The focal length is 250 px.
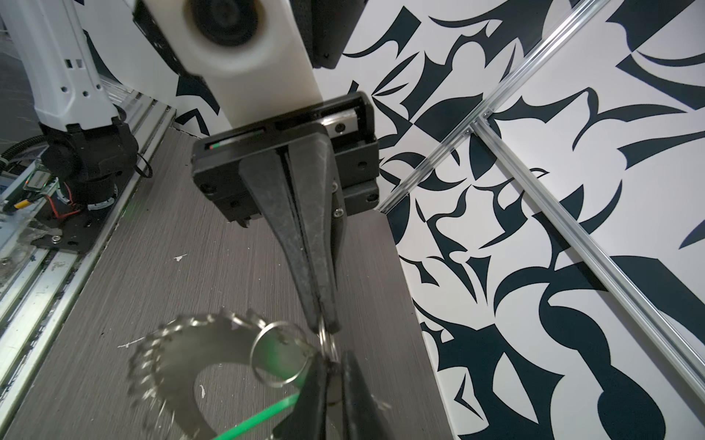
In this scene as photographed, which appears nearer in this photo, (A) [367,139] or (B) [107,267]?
(A) [367,139]

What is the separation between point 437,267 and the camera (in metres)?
0.731

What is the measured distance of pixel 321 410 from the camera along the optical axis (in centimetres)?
6.9

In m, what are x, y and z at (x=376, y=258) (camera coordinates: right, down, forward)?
(0.119, 0.104, 0.753)

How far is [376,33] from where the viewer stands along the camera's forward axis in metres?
0.570

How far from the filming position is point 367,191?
0.163m

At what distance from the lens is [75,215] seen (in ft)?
1.232

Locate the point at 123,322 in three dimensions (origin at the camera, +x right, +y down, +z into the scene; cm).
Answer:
(-29.9, 13.2, 34.7)

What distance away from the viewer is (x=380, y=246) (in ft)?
2.631

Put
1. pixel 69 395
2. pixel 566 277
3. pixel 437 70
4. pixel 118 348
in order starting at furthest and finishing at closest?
pixel 437 70
pixel 566 277
pixel 118 348
pixel 69 395

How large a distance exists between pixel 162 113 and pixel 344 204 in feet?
2.180

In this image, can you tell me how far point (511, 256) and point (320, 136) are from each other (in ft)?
2.068

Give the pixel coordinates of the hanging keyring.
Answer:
(172, 364)

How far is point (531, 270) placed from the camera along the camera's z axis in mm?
540

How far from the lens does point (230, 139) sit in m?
0.135

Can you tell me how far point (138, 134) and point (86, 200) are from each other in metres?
0.216

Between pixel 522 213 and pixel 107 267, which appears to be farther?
pixel 522 213

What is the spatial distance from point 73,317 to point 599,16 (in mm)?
1094
